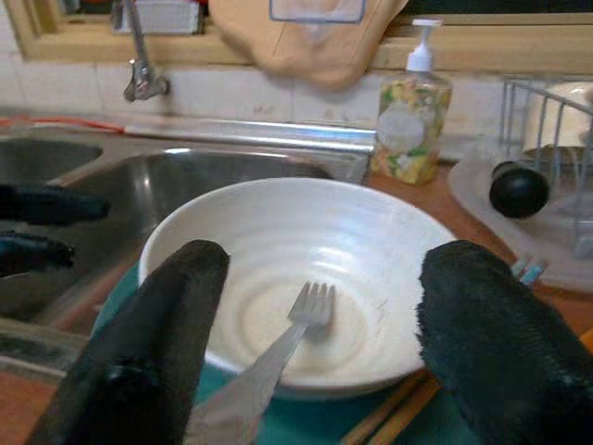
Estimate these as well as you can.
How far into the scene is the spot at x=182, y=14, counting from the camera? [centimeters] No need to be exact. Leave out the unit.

63

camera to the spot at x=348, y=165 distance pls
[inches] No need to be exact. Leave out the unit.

20

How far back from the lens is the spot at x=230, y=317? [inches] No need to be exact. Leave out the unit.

9

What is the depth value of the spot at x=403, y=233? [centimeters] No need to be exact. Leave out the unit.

23

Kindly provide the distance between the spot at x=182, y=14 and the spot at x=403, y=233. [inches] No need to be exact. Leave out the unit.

24

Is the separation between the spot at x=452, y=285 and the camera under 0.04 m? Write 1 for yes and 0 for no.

0

